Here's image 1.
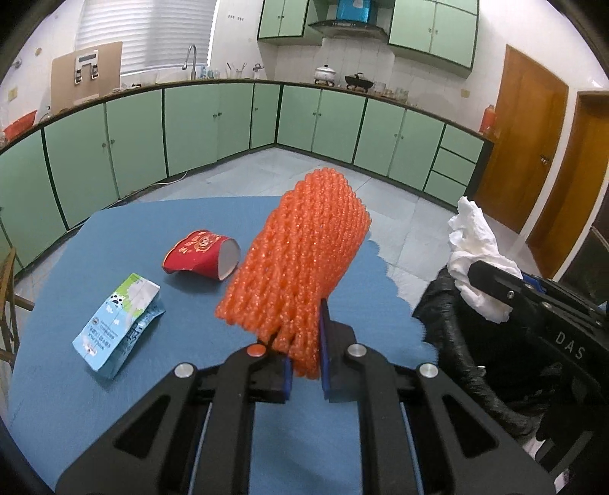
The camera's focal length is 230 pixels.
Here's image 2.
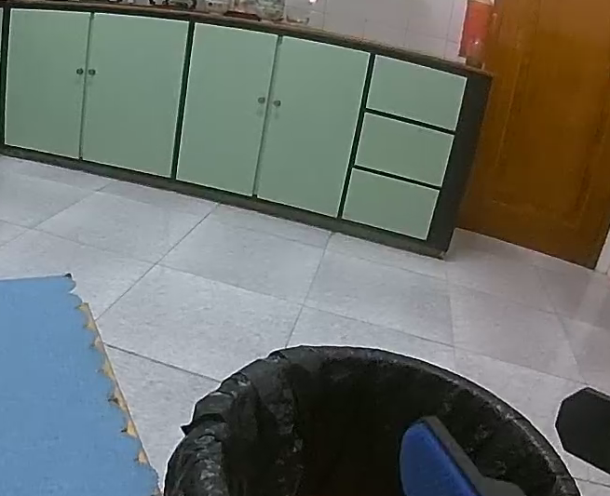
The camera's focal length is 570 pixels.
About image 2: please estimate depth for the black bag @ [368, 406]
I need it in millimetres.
roughly 556 mm
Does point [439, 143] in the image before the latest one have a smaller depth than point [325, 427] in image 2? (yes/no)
no
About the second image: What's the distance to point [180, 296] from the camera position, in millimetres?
roughly 1635 mm
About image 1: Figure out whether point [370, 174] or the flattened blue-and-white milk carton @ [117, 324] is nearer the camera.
the flattened blue-and-white milk carton @ [117, 324]
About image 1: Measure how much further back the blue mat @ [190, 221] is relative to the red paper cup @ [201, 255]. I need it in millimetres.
roughly 111 mm
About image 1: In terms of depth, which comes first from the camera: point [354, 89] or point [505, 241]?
point [505, 241]
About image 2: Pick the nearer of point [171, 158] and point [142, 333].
point [142, 333]
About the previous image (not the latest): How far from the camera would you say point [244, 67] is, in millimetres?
roughly 1996 mm
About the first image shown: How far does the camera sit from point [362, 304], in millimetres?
roughly 267 mm
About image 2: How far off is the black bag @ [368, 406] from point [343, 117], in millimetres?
roughly 1780 mm
